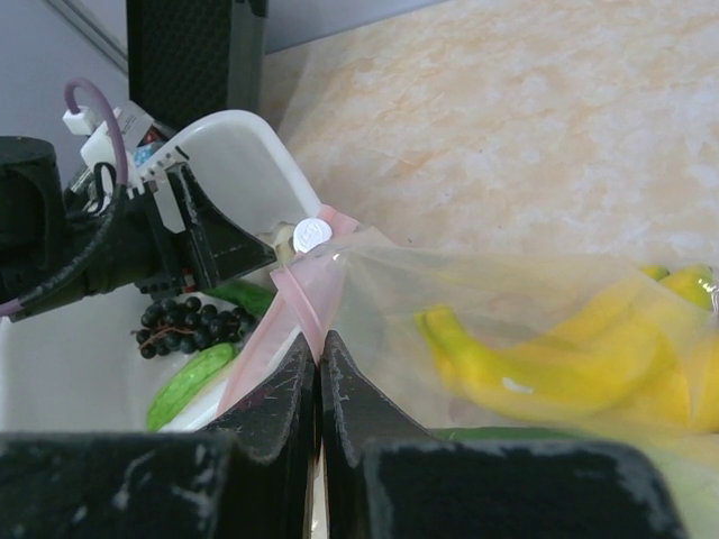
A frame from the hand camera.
the spot at (x=622, y=423) camera depth	11.4 in.
Euclidean distance the spot at (x=15, y=61) to the spot at (x=487, y=458)	37.2 in.
range to the spot at (x=611, y=149)	16.3 in.
depth of the spot at (x=487, y=458)	1.3 in.
the spot at (x=93, y=147) depth (from camera)	14.4 in.
closer to camera (the spot at (x=515, y=135) vs the spot at (x=15, y=61))	The spot at (x=515, y=135).
camera depth of the spot at (x=682, y=28)	17.2 in.
